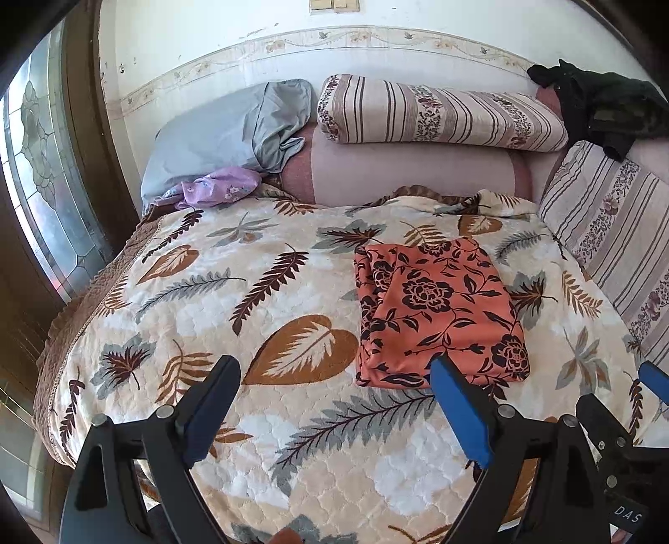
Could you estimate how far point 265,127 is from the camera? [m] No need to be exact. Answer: 0.64 m.
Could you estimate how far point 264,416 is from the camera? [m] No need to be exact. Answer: 0.27 m.
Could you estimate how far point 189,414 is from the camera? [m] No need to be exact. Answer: 0.07 m.
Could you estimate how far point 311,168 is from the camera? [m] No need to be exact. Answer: 0.66 m.
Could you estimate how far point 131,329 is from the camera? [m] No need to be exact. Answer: 0.37 m.
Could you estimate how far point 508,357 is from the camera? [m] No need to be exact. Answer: 0.26 m.
